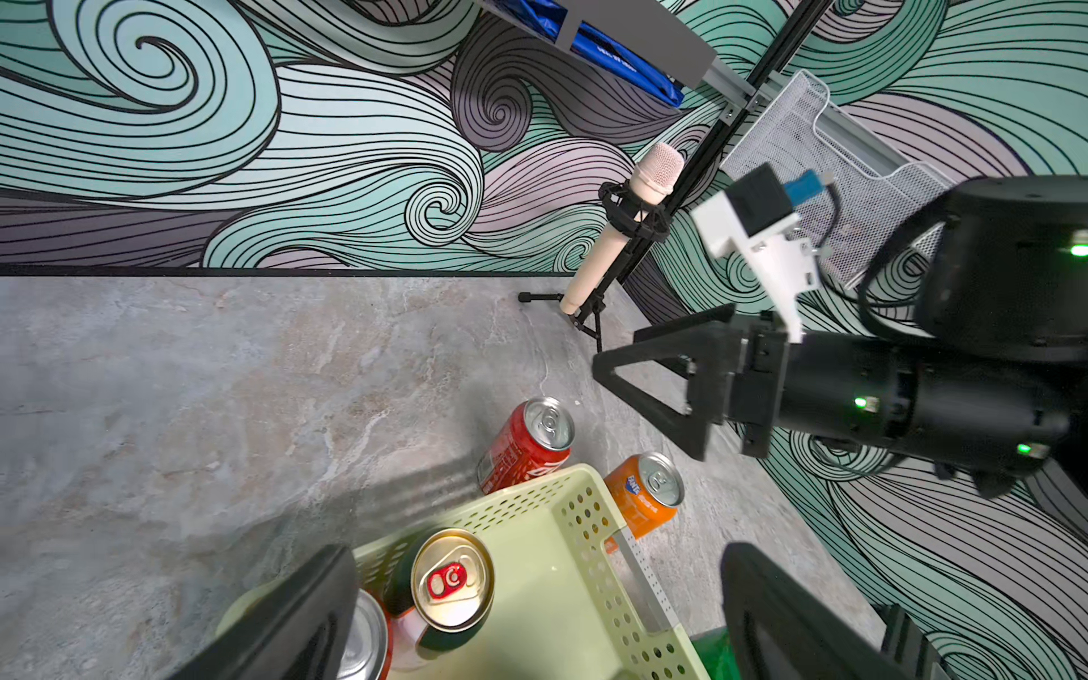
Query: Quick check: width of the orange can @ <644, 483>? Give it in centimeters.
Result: 6.9
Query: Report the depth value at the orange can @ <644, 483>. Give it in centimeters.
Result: 35.7
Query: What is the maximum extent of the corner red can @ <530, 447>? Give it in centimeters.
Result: 9.6
